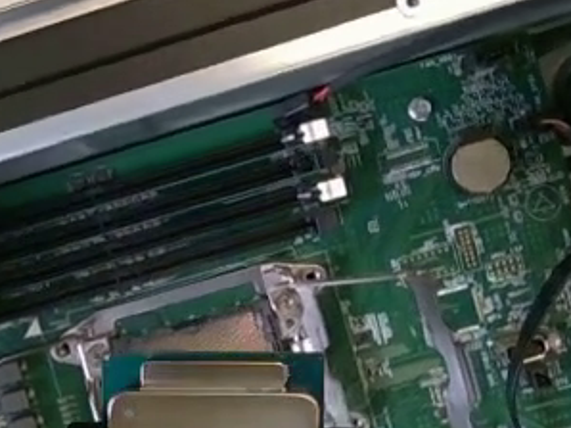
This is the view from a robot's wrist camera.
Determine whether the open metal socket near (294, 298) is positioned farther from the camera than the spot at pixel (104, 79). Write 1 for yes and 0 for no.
1
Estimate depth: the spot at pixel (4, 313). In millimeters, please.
Close to 263 millimeters.
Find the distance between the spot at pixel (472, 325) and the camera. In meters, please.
It's about 0.284 meters away.
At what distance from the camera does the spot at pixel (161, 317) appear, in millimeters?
Estimated at 269 millimeters.
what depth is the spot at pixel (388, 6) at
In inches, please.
I'd estimate 4.9 inches.
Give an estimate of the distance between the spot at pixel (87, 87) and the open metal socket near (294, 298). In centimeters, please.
Looks like 16.2 centimeters.
